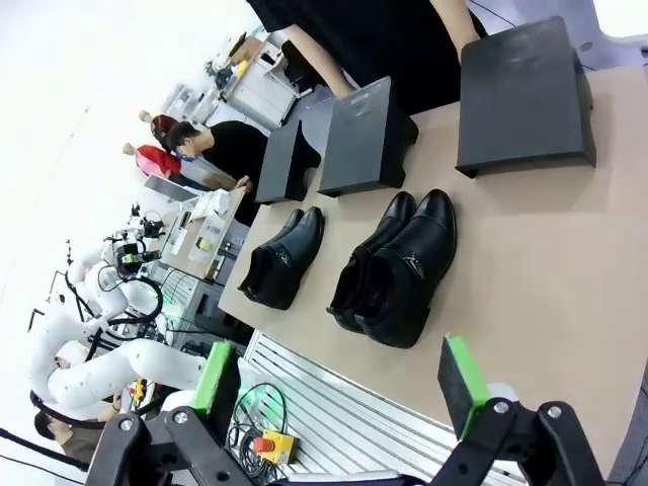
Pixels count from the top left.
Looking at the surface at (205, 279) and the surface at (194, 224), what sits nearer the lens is the surface at (205, 279).
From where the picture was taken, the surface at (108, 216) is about 4.4 m away.
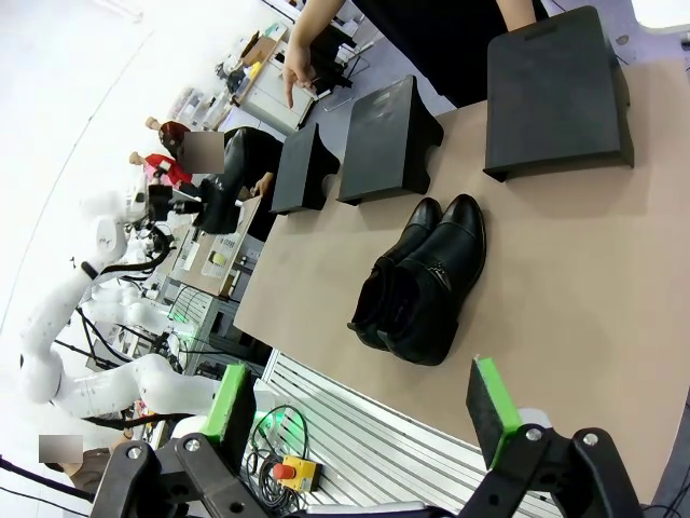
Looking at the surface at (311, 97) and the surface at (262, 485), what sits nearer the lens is the surface at (262, 485).
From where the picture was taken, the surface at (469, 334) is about 0.5 m away.
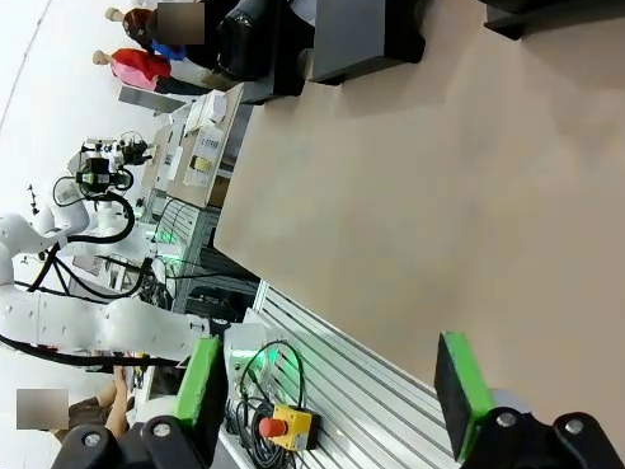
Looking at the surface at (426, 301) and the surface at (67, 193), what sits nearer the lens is the surface at (426, 301).
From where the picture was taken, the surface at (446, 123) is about 0.5 m away.
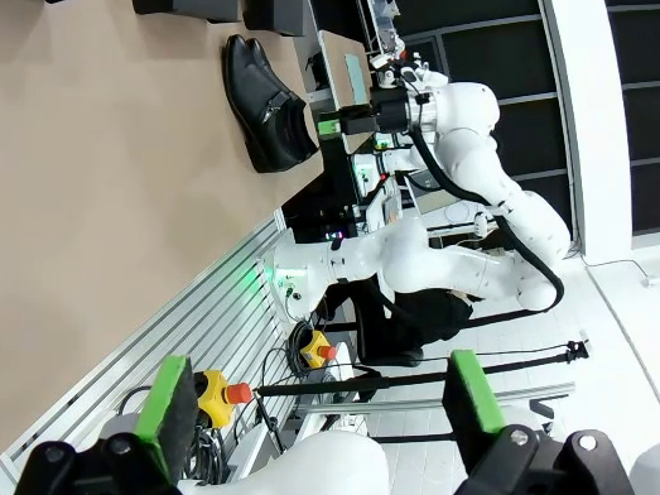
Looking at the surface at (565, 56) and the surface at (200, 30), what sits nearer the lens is the surface at (200, 30).
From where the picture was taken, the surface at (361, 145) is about 2.5 m away.
